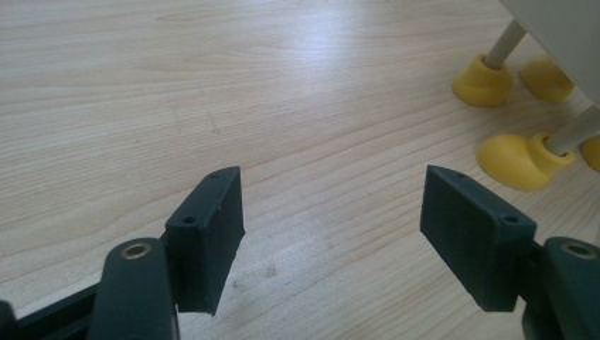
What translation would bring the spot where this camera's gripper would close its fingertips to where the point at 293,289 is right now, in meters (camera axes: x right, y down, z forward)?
(-0.013, 0.051, 0.037)

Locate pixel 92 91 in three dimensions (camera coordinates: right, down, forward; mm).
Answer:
(-134, -51, 197)

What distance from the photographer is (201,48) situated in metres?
0.234

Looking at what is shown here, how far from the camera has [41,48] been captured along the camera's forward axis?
0.690ft

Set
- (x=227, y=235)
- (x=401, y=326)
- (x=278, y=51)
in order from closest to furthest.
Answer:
(x=227, y=235), (x=401, y=326), (x=278, y=51)

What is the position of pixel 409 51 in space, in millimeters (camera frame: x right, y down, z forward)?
(97, -105, 271)

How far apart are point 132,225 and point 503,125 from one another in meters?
0.264

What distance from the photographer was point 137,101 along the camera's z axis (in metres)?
0.198

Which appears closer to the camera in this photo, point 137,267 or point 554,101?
point 137,267

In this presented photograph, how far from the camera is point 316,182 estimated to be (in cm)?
18.5

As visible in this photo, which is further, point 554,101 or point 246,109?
point 554,101

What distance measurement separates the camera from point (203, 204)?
78 mm

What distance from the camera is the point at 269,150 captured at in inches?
7.57

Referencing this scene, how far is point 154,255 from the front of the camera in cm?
6.5

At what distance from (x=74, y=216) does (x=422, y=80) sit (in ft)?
0.837

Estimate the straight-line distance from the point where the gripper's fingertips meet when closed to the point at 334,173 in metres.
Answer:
0.078

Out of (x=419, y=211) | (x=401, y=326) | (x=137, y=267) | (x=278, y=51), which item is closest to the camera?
(x=137, y=267)

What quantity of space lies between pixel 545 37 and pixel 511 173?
0.267ft

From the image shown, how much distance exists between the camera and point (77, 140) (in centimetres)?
17.7

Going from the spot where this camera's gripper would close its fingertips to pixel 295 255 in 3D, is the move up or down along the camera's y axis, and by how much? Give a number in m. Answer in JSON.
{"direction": "down", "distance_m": 0.037}

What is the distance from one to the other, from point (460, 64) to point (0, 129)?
0.335 m

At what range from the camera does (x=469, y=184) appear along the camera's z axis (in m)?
0.086

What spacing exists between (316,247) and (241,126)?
91mm

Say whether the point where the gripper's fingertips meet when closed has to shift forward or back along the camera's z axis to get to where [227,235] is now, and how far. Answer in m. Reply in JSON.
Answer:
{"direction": "back", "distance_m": 0.027}

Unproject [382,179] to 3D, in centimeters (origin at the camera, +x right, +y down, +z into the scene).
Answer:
(5.2, 0.6, 19.4)

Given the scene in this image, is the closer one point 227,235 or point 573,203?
point 227,235

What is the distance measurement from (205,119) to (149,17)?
118 mm
